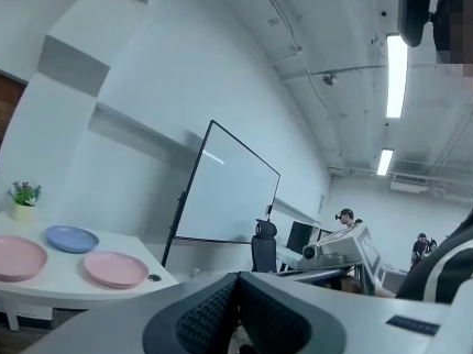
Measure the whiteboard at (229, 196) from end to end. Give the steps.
Actual size: about 89.3 cm
Edge pixels: (215, 241), (246, 147)
Size in the image = sqrt((246 - 215)^2 + (241 - 147)^2) = 99 px
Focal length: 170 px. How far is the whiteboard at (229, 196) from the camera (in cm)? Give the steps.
Depth = focal length * actual size / size in the image = 170 * 89.3 / 99 = 153.3 cm
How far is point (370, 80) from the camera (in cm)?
178.9
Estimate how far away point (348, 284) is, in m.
0.155
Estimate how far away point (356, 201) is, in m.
4.278
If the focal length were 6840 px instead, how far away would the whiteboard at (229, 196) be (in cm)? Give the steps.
Depth = focal length * actual size / size in the image = 6840 * 89.3 / 99 = 6169.8 cm
